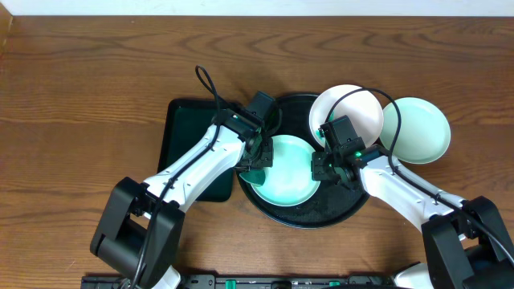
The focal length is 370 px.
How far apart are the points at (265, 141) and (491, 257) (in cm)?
44.8
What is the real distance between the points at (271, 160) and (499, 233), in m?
0.42
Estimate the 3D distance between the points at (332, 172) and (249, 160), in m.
0.18
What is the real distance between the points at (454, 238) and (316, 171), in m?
0.39
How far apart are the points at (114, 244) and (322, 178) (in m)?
0.48
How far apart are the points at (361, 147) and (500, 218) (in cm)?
28.8
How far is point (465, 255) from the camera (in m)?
0.44
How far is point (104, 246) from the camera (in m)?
0.46
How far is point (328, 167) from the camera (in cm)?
79.1
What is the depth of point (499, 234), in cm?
44.5
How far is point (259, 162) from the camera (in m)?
0.77
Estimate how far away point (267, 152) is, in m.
0.77
